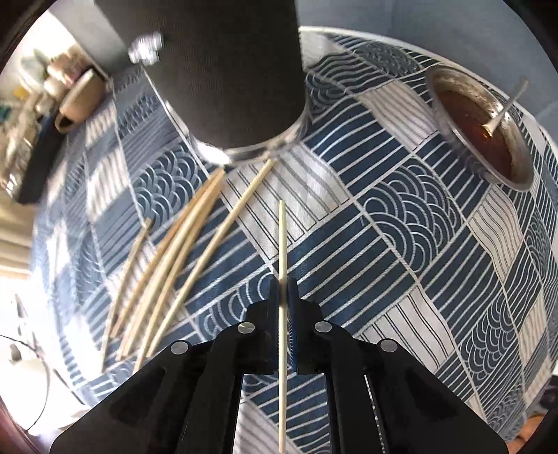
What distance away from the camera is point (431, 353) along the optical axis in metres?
0.11

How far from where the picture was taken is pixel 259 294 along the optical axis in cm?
13.9

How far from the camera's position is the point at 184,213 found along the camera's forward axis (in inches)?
6.23

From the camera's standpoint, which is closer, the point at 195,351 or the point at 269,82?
the point at 195,351

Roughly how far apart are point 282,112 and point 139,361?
0.24m

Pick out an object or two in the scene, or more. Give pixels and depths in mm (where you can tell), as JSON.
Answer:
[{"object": "holder", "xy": [223, 70], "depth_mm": 83}, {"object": "loose chopsticks", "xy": [167, 251], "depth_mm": 152}, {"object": "spoon", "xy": [497, 120]}]

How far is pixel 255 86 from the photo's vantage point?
10.1 centimetres

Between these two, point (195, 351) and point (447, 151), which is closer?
point (195, 351)

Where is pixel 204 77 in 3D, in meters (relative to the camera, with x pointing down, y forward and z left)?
(-0.080, 0.085, 0.038)

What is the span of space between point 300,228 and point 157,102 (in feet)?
0.80

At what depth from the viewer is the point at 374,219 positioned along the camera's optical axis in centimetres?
13.9

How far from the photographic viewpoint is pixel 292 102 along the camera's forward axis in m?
0.13

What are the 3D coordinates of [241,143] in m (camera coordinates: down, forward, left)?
(-0.065, 0.147, 0.027)

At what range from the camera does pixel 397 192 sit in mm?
140

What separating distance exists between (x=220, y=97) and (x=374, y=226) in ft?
0.42

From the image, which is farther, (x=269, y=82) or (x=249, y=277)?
(x=249, y=277)

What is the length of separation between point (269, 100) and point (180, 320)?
0.17 m

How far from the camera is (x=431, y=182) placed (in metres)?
0.14
